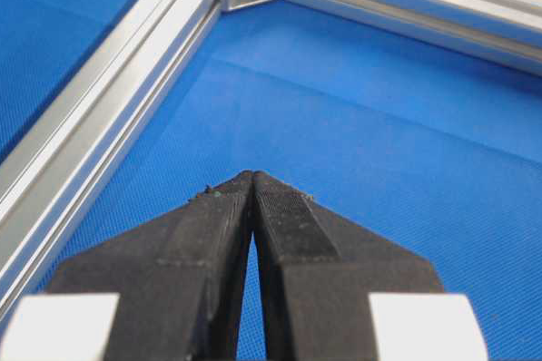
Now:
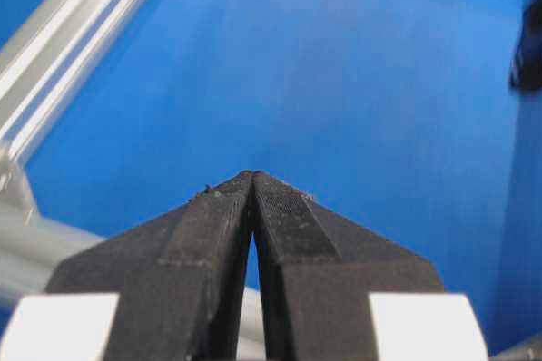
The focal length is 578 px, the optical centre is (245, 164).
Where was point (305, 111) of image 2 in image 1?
hidden
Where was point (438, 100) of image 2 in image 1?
[506, 313]
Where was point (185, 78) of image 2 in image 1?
hidden
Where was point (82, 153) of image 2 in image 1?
out of view
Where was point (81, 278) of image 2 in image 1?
on the gripper
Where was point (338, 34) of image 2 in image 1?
[375, 205]
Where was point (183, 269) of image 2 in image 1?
on the gripper
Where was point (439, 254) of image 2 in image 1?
out of view
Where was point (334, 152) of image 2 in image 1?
out of view
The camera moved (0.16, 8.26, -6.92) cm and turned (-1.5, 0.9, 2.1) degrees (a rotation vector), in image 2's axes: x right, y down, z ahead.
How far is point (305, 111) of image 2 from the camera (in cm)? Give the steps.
In image 1: hidden, so can't triangulate
Depth ≈ 29.1 cm
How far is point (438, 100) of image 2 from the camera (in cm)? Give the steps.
In image 1: (506, 313)
Lens distortion: small
Corrected for the turn = (506, 313) rotated by (1.5, -0.9, -2.1) degrees = (499, 287)
Shift in y = 287 − 100 = 187 px
Pixels from centre = 287 − 164 = 123 px
Depth = (focal length × move down − pixels from centre × move ahead) / shift = (578 × 8.26 − 123 × (-6.92)) / 187 = (4774.28 − (-851.16)) / 187 = 5625.44 / 187 = 30.1 cm
